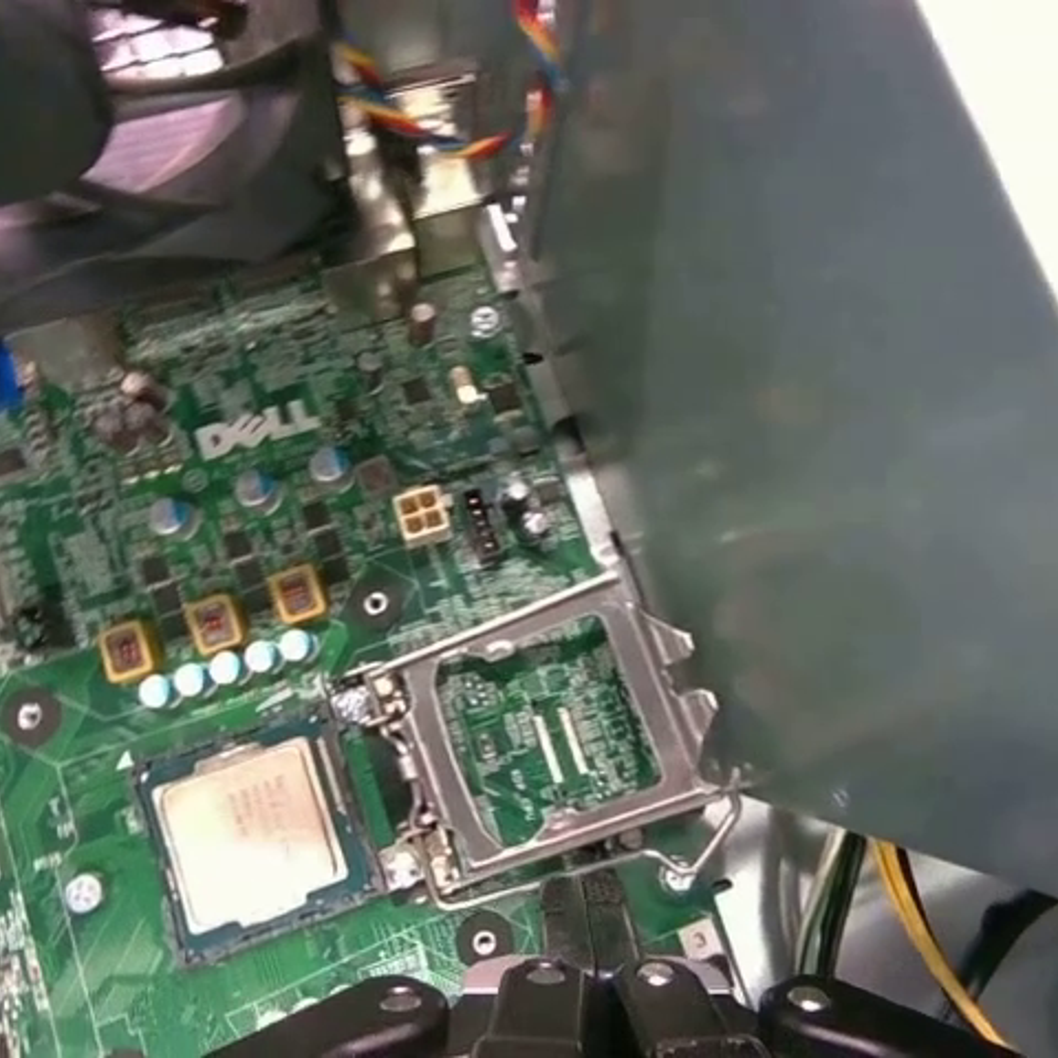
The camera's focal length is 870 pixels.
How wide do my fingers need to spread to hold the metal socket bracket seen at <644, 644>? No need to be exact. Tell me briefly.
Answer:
The width of the metal socket bracket seen at <644, 644> is 2 inches.
